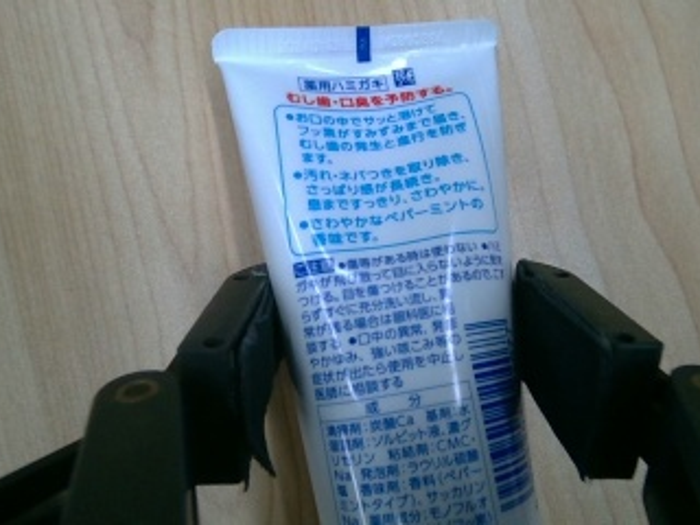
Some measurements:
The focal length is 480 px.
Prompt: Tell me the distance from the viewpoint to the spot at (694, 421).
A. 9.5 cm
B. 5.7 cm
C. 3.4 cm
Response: B

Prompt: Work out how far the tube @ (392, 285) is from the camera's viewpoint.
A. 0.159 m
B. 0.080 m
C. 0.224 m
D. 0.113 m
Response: B

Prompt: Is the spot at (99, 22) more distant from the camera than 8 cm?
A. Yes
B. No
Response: A

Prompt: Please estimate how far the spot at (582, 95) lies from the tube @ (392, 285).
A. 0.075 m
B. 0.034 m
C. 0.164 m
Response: A

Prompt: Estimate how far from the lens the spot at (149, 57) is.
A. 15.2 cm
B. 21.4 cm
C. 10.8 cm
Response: C

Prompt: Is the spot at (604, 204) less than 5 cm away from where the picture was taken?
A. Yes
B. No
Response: B

